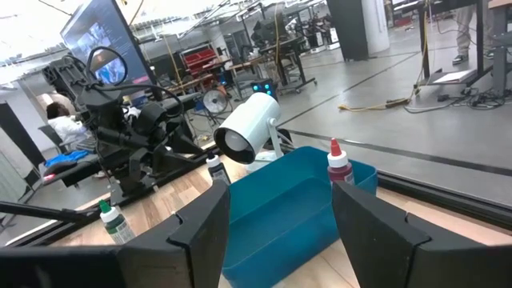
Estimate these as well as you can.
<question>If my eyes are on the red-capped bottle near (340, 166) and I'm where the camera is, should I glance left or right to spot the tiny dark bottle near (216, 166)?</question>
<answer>left</answer>
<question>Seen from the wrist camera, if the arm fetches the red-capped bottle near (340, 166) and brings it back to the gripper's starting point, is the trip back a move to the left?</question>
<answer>yes</answer>
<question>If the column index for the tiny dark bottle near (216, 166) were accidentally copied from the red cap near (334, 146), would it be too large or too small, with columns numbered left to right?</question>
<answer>too large</answer>
